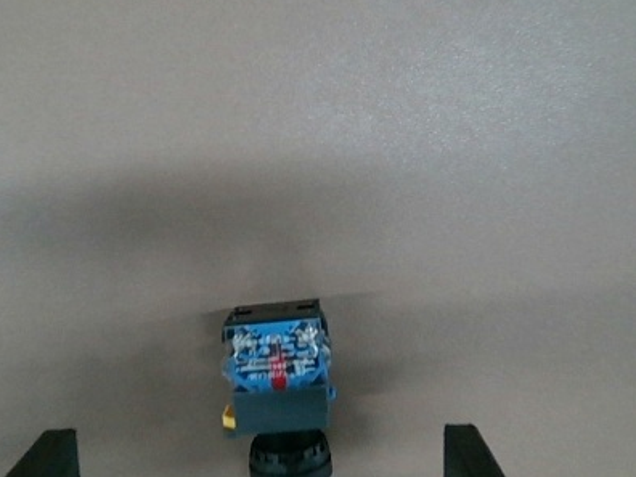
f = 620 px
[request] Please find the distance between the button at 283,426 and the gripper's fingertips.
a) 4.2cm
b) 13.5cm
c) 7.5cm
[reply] a
